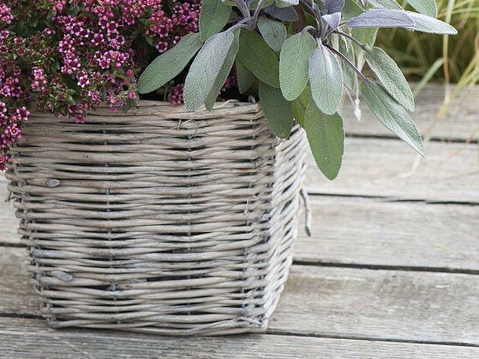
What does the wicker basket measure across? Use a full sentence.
The wicker basket measures 0.23 metres across.
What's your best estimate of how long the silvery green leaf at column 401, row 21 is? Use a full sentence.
The length of the silvery green leaf at column 401, row 21 is about 0.08 metres.
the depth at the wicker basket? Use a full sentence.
In this image, the depth of the wicker basket is roughly 1.36 metres.
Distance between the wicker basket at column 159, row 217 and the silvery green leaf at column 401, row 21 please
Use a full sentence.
The silvery green leaf at column 401, row 21 lies at a distance from the wicker basket at column 159, row 217 of about 0.27 metres.
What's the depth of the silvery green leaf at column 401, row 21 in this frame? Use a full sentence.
Measured from the camera, the silvery green leaf at column 401, row 21 is 1.26 metres away.
